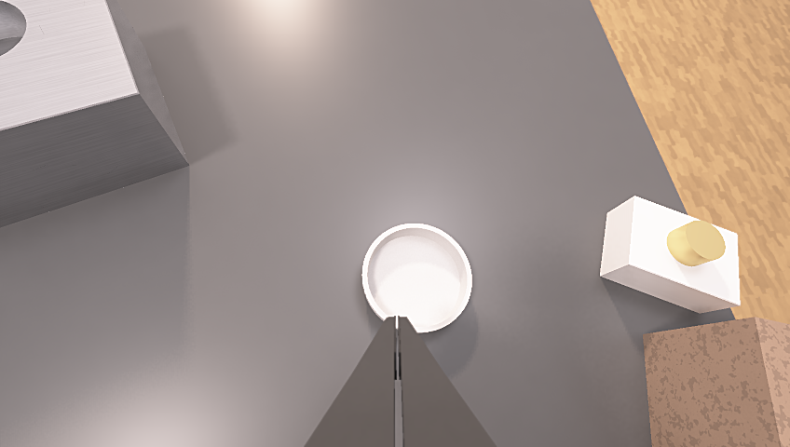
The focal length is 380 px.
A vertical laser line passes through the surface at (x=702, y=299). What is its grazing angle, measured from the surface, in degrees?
0°.
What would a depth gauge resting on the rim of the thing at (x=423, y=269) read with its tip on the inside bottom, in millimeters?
10 mm.
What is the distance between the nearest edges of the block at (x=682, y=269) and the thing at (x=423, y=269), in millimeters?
85 mm.
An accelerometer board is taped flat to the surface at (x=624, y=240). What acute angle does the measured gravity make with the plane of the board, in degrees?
0°.
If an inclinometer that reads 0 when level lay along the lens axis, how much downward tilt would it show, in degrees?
66°.
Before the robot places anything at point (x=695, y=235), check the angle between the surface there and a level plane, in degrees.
0°.
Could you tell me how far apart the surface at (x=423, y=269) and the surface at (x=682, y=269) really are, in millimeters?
142 mm.
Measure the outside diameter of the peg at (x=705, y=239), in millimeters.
22 mm.
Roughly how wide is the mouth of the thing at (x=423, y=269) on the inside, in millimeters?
53 mm.
